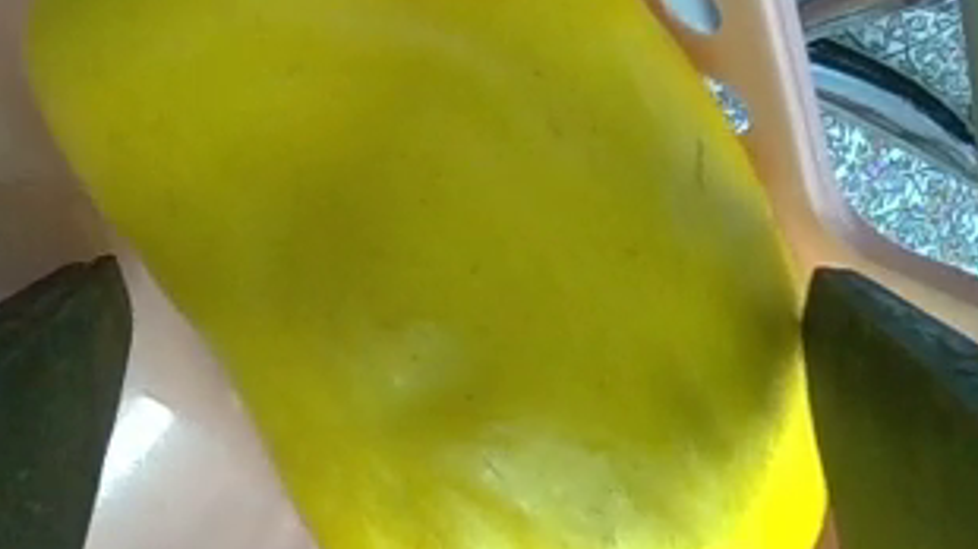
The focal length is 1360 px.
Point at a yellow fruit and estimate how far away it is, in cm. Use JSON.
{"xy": [399, 143], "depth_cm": 11.8}
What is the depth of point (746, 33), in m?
0.134
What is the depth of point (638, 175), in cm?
12.4
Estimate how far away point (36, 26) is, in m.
0.124
